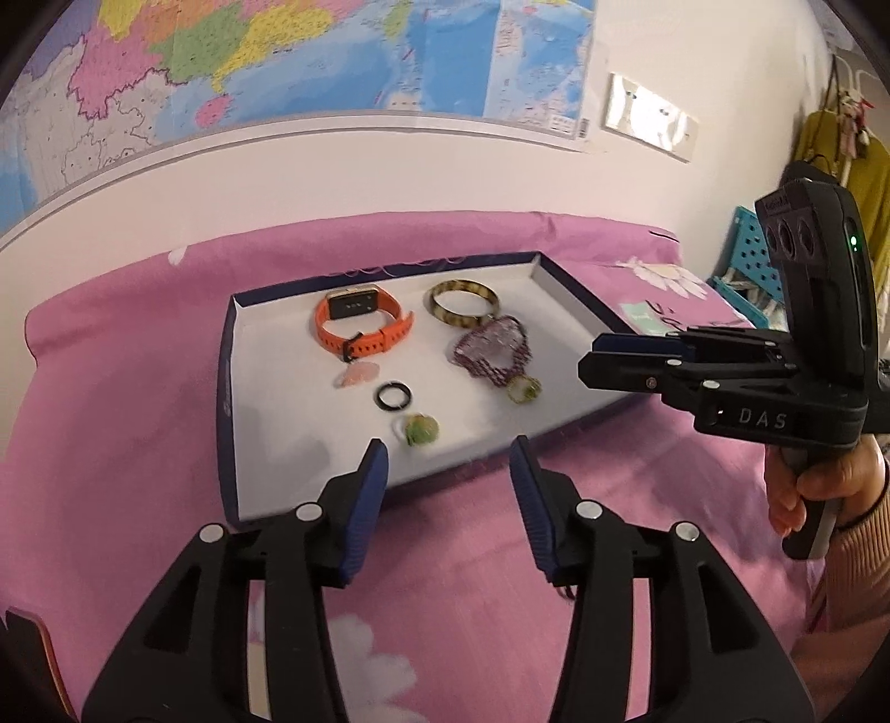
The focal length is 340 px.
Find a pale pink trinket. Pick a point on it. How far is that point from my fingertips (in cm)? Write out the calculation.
Where the fingertips would meet: pixel (447, 448), depth ≈ 13.1 cm
Pale pink trinket: pixel (355, 375), depth ≈ 21.8 cm
Forward = object depth − fingertip depth = 21.8 − 13.1 = 8.7 cm
Right of the fingertips ≈ -6.0 cm
Down from the fingertips ≈ -2.4 cm
Straight-line distance = √(forward² + right² + down²) = √(8.7² + (-6.0)² + (-2.4)²) = 10.8 cm
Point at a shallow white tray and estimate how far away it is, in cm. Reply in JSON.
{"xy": [267, 390], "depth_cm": 20.3}
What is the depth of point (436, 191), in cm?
34.8
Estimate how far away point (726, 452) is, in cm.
20.4
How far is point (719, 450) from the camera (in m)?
0.206
